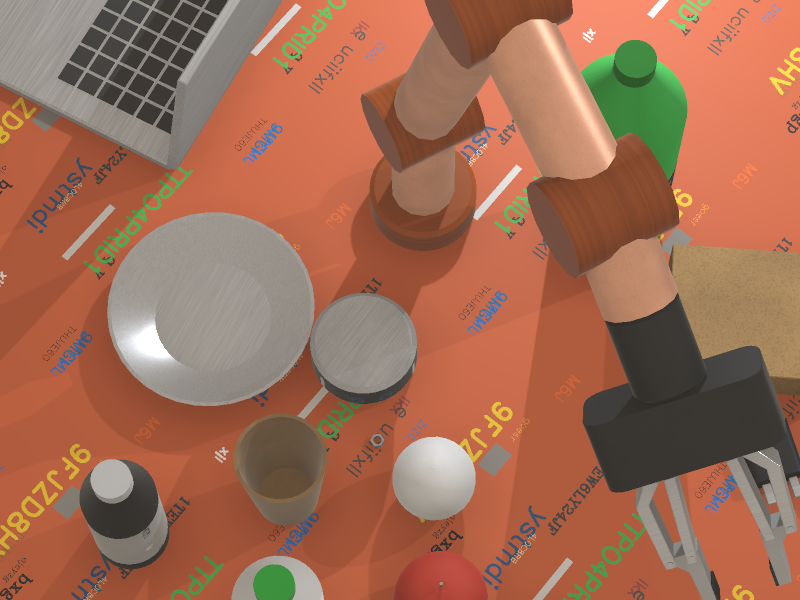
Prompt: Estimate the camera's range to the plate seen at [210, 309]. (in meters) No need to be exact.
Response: Approx. 2.1 meters

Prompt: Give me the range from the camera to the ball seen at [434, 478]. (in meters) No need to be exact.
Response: Approx. 1.9 meters

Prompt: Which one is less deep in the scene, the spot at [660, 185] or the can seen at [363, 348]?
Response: The spot at [660, 185]

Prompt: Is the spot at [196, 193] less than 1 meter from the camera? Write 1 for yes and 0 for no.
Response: 0

